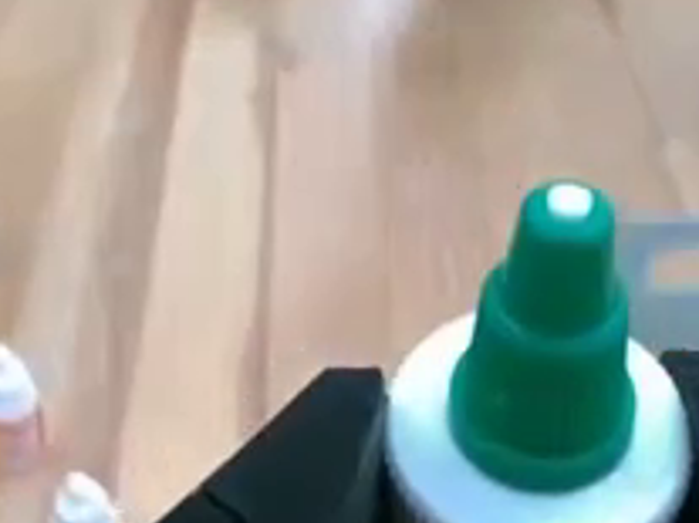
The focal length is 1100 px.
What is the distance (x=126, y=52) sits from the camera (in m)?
0.553

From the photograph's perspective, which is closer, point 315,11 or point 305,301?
point 305,301

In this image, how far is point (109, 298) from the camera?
1.399 feet

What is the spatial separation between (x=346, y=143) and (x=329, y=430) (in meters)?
0.431

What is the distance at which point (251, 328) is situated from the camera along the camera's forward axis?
1.377 feet

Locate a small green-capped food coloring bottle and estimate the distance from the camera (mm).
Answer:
[548,477], 85 mm

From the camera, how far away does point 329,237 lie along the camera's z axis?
463mm

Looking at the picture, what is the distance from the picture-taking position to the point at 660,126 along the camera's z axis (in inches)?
21.40

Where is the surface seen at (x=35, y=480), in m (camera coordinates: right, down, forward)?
(-0.101, 0.070, 0.364)

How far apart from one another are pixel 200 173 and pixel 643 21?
11.43 inches

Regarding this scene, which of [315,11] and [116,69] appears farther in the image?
[315,11]

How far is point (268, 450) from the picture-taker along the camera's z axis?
83 mm

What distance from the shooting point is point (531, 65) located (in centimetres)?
57.7

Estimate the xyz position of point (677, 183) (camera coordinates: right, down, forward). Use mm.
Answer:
(155, -37, 508)

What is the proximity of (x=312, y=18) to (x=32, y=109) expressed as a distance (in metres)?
0.162

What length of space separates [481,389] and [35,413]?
0.293 metres

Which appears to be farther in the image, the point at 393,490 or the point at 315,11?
the point at 315,11

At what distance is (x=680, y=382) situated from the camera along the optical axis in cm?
9.7
